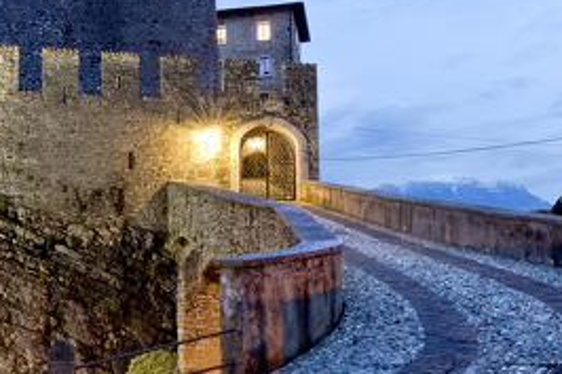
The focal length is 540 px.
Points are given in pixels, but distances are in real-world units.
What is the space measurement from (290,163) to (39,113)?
9772 mm

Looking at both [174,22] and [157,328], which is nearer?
[157,328]

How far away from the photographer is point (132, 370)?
1609cm

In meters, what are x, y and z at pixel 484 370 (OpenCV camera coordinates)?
(1.99, 1.86, 6.25)

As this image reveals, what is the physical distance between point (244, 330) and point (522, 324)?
3.75m

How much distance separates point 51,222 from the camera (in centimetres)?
1730

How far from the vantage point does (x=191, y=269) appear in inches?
626

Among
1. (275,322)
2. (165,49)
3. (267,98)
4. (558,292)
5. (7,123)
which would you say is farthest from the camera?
(165,49)

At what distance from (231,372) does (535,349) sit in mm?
3413

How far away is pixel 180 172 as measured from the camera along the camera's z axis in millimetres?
19364

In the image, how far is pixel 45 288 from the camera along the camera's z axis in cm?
1598

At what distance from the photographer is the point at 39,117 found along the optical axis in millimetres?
17227

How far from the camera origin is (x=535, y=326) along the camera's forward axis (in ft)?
25.7

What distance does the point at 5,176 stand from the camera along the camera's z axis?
55.0 feet

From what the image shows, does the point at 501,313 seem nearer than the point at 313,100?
Yes

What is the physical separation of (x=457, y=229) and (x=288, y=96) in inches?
343

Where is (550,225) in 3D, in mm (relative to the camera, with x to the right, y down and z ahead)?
(5092, 692, 12111)

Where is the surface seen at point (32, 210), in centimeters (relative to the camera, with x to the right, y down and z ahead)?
(-845, 80, 1712)

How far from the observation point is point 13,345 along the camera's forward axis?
591 inches

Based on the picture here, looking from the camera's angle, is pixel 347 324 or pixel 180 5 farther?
pixel 180 5

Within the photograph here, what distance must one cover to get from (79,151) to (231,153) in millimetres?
5587

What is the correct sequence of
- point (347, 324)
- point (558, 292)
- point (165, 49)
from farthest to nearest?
point (165, 49)
point (558, 292)
point (347, 324)

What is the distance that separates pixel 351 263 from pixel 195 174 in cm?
929
